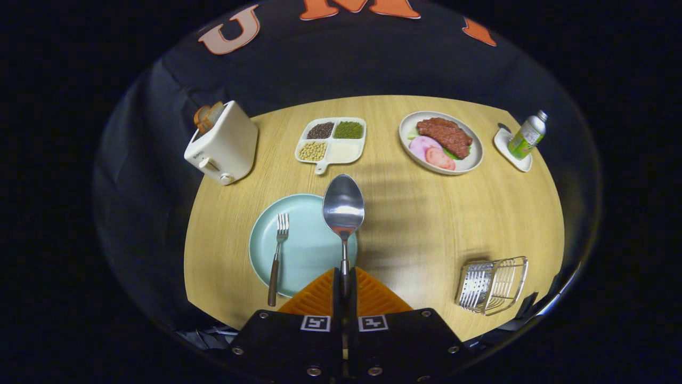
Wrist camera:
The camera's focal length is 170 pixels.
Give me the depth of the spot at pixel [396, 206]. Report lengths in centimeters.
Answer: Roughly 31.1 centimeters.
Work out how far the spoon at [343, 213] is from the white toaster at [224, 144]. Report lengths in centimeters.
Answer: Close to 34.4 centimeters.
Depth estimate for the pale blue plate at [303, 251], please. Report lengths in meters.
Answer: Close to 0.298 meters.
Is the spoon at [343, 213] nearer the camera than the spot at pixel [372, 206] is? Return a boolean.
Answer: true
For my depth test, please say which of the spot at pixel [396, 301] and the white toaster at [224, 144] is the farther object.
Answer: It would be the white toaster at [224, 144].
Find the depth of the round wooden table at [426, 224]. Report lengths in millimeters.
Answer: 285 millimeters or so.
